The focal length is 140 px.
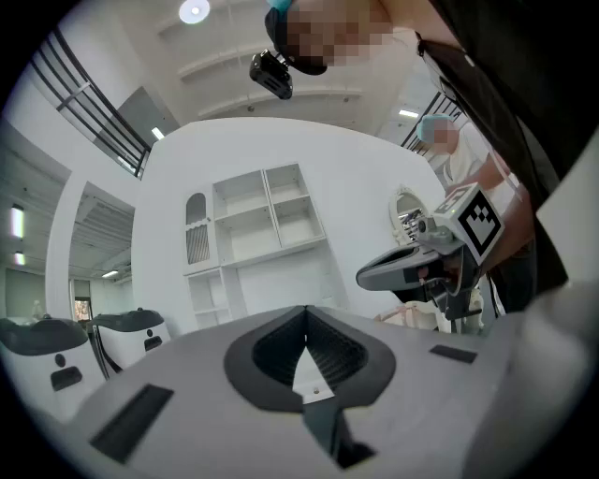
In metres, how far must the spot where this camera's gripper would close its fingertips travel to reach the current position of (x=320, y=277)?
0.996

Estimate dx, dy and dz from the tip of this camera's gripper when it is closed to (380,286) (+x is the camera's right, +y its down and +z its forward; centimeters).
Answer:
(8.9, 0.6, 4.7)

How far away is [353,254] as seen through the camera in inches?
43.95

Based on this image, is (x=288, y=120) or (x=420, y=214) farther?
(x=288, y=120)

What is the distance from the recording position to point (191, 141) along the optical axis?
140.1 cm

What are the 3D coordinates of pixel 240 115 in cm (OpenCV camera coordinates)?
(-179.9, -361.8, 318.8)

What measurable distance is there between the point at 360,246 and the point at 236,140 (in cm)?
176.8

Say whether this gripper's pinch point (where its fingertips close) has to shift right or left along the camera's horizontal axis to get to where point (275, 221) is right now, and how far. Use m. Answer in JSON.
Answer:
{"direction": "left", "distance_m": 0.174}

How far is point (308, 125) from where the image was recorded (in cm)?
149.9

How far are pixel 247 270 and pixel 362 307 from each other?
950mm

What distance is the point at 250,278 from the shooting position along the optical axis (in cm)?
104.1

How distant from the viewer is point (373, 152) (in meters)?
1.445

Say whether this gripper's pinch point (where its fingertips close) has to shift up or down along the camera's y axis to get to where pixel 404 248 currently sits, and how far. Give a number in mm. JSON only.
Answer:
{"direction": "up", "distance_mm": 39}

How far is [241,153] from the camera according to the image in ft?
4.356

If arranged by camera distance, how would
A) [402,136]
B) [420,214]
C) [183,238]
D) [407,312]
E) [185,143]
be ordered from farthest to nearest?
[402,136], [185,143], [420,214], [183,238], [407,312]

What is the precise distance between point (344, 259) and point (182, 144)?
2.499 metres

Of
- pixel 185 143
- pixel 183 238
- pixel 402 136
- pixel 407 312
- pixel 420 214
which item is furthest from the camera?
pixel 402 136

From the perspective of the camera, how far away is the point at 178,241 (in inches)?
42.28

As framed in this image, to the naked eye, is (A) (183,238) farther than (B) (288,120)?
No

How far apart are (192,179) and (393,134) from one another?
655.6 centimetres

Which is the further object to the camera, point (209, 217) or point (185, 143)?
point (185, 143)

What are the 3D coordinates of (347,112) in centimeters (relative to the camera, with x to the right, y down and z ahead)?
(152.3, -417.0, 365.0)

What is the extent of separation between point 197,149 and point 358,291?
2332 mm

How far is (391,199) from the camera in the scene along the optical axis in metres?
1.241

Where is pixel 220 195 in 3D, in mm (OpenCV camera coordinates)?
(-677, -366, 1065)

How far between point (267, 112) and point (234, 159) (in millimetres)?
3509

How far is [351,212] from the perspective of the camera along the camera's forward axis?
3.970ft
